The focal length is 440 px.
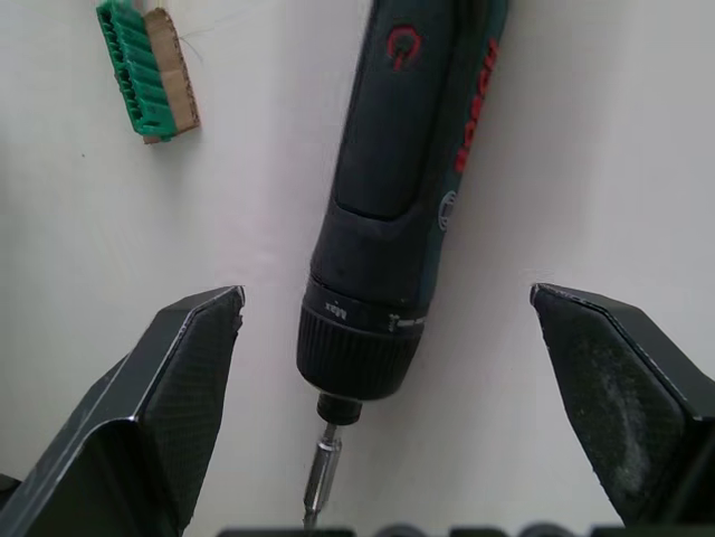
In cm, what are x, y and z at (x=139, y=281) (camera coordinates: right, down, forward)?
(-9.3, 0.7, 18.5)

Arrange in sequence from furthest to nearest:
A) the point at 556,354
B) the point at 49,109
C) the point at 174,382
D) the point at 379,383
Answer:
the point at 49,109, the point at 379,383, the point at 556,354, the point at 174,382

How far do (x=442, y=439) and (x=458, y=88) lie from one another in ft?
0.372

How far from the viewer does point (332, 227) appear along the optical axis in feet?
0.400

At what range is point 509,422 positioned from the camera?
14.3 centimetres

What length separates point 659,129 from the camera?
0.376 ft

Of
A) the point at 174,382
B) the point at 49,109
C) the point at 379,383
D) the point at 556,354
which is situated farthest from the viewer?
the point at 49,109

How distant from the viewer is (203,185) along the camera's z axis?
165mm

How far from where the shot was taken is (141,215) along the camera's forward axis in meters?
0.178

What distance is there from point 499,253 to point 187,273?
0.120 metres

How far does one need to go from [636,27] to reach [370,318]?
103 mm

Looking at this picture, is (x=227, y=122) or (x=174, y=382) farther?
(x=227, y=122)

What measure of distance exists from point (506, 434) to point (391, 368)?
5.0cm

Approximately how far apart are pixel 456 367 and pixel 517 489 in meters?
0.047

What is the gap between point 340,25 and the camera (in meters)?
0.137

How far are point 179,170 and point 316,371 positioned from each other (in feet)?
0.314

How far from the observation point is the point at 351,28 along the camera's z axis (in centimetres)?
13.6

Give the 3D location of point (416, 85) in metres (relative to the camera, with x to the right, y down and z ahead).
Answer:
(0.014, -0.043, 0.104)

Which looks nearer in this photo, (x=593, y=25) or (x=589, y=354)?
(x=589, y=354)

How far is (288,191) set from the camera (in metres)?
0.154

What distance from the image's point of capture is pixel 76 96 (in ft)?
0.577

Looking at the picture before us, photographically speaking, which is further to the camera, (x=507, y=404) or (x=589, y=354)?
(x=507, y=404)

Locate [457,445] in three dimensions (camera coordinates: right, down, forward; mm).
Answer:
(35, 62, 151)
